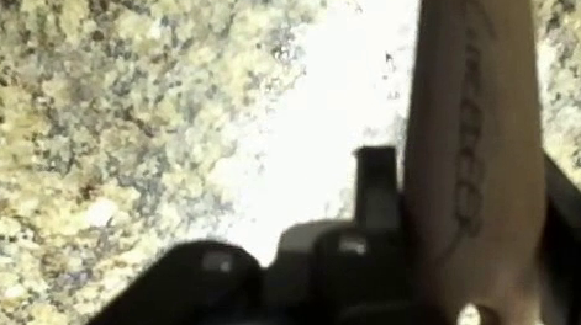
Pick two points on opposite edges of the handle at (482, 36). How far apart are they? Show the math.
Real size ≈ 1.9 cm
Edge pixels: (418, 36), (534, 36)
Size in pixels = 534 − 418 = 116 px
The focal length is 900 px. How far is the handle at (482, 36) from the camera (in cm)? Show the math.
Distance = focal length × real size ÷ size in pixels = 900 × 1.9 ÷ 116 = 14.7 cm
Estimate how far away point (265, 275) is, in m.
0.126
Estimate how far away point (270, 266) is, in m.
0.129
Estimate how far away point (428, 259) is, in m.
0.137
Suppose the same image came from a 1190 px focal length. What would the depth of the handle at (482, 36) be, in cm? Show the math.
Distance = focal length × real size ÷ size in pixels = 1190 × 1.9 ÷ 116 = 19.5 cm
